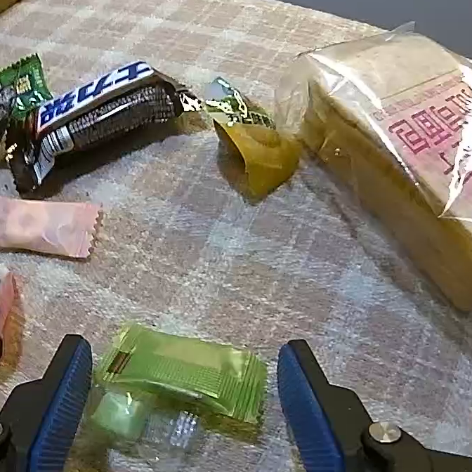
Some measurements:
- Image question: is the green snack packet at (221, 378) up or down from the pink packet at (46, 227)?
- down
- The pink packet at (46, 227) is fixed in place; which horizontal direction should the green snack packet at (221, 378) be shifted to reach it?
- left
